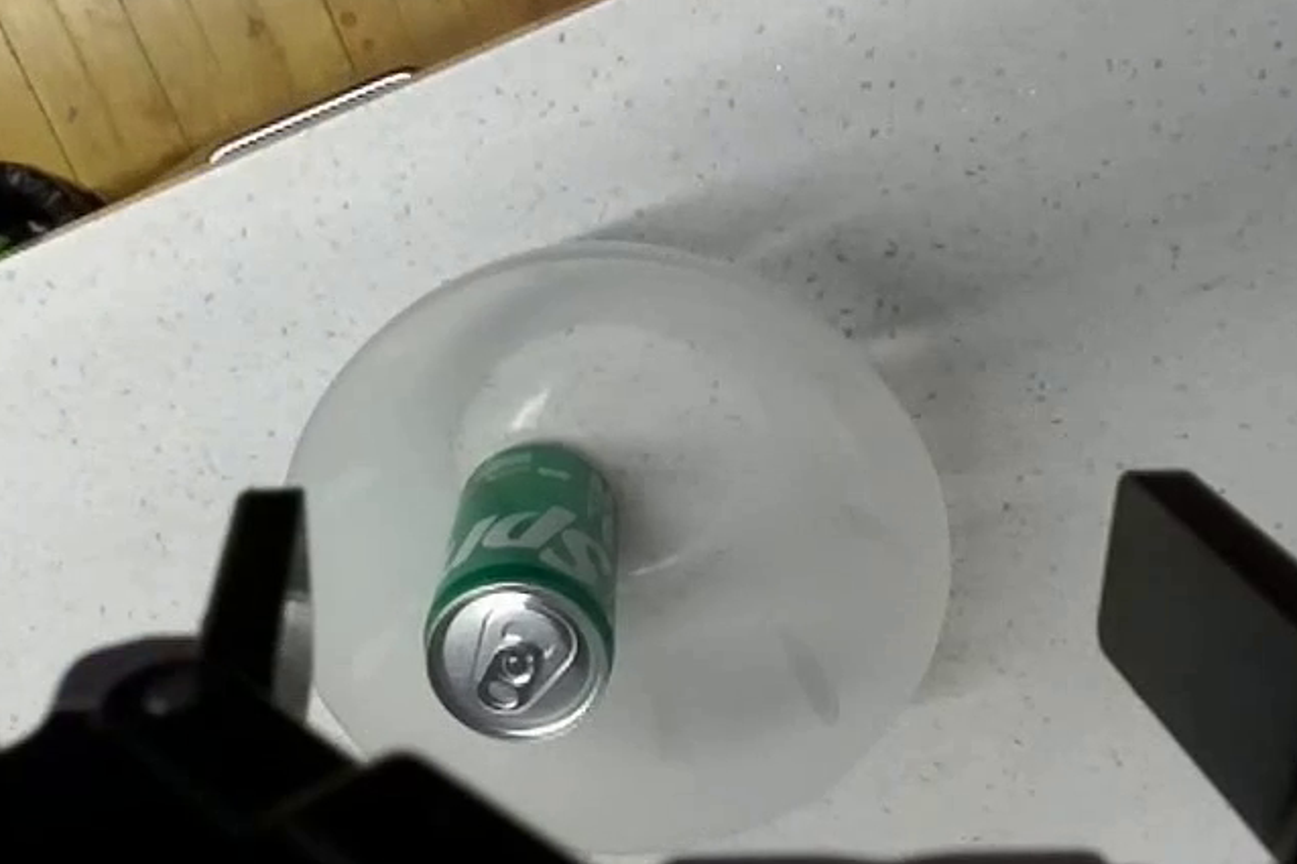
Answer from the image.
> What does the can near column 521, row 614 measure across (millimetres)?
About 51 millimetres.
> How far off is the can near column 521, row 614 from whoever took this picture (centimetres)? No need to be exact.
About 42 centimetres.
